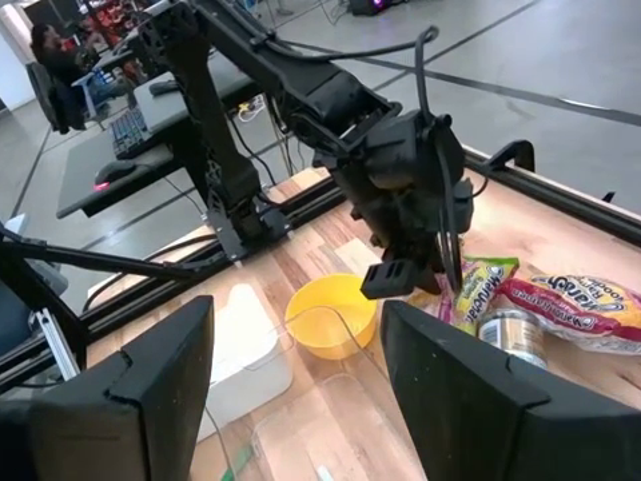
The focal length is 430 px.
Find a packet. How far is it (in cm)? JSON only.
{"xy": [601, 315], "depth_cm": 37.8}
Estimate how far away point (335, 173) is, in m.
0.438
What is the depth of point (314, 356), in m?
0.562
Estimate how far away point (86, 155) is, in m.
1.455
